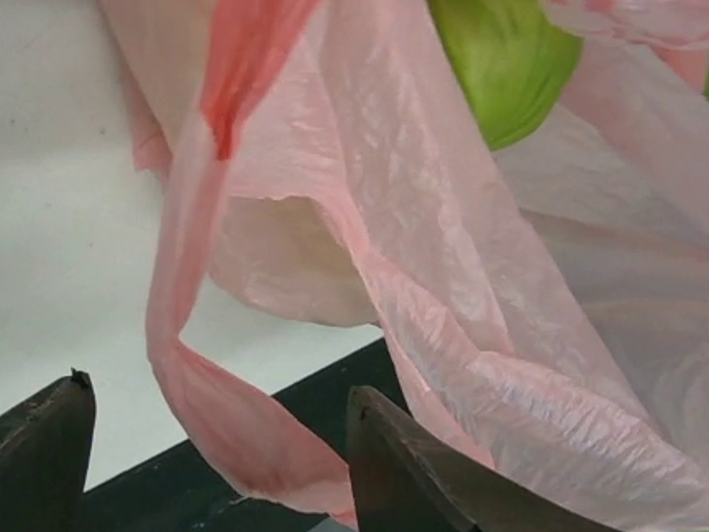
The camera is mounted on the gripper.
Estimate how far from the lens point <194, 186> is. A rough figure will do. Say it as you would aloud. fourteen centimetres
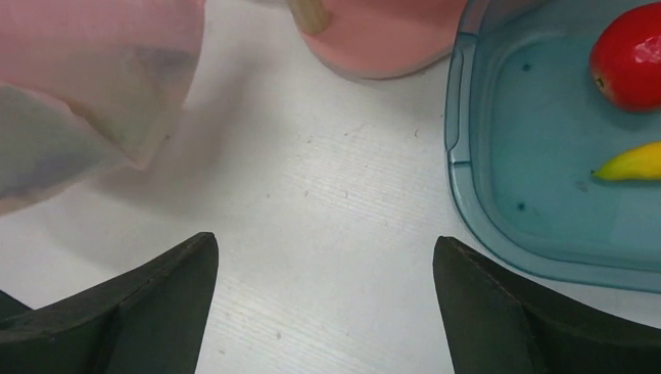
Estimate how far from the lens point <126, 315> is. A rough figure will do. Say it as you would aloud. eight centimetres
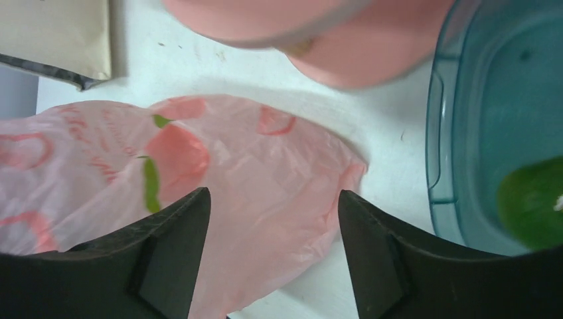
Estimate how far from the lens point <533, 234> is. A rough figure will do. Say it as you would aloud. twenty centimetres
